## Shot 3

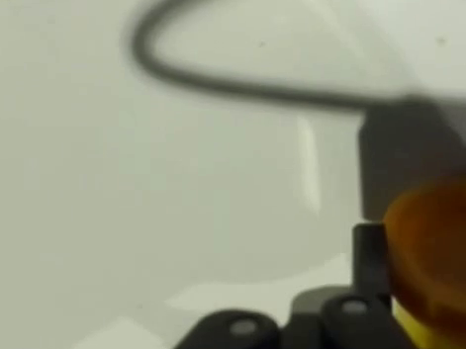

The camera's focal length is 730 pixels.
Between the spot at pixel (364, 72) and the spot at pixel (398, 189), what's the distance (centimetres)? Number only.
3.4
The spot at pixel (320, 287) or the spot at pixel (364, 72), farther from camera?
spot at pixel (320, 287)
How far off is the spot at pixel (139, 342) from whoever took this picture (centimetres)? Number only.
24.3
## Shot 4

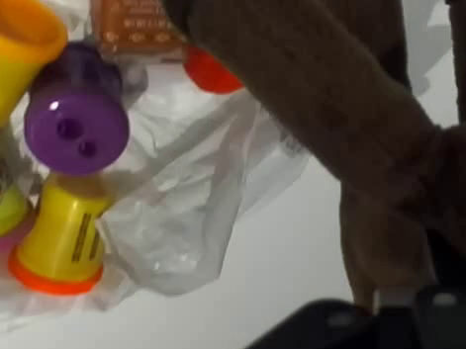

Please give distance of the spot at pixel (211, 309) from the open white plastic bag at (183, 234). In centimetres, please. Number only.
16.9
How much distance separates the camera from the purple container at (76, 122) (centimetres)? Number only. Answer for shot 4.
35.2
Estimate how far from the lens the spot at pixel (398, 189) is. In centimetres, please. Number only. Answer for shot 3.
18.9
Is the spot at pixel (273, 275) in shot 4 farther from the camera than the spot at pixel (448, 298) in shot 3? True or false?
True
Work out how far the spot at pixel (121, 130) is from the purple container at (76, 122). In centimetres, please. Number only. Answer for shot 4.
2.0
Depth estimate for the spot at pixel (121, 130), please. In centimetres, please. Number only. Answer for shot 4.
35.7
